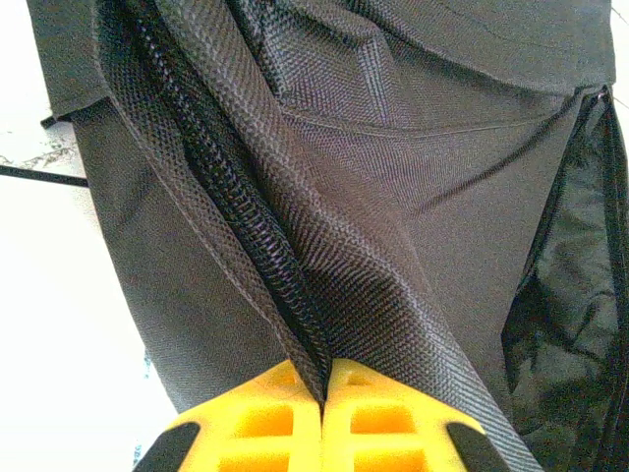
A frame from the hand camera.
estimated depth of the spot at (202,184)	85 millimetres.
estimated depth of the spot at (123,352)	180 millimetres.
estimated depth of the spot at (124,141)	155 millimetres.
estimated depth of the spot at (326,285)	93 millimetres.
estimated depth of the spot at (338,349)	96 millimetres.
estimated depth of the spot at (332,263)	91 millimetres.
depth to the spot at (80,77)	150 millimetres.
